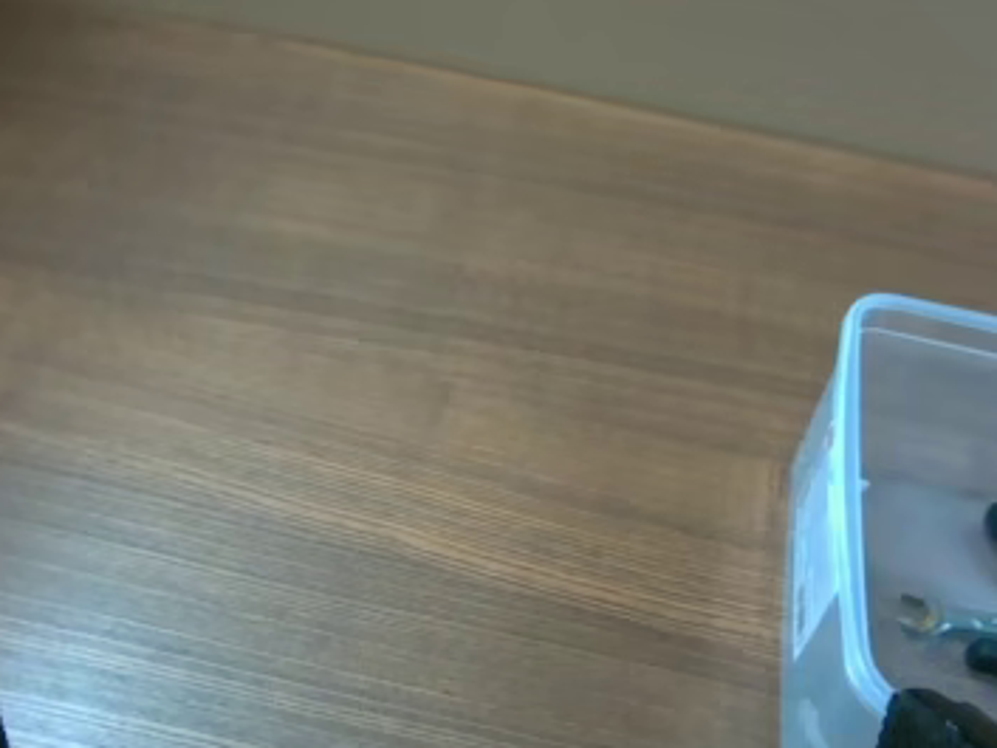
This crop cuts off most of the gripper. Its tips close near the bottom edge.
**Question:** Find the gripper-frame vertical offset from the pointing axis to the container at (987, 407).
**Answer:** Down 10.0 cm

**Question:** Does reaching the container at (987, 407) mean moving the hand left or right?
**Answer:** Right

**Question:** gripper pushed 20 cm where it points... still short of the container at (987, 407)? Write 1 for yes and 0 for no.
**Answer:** 1

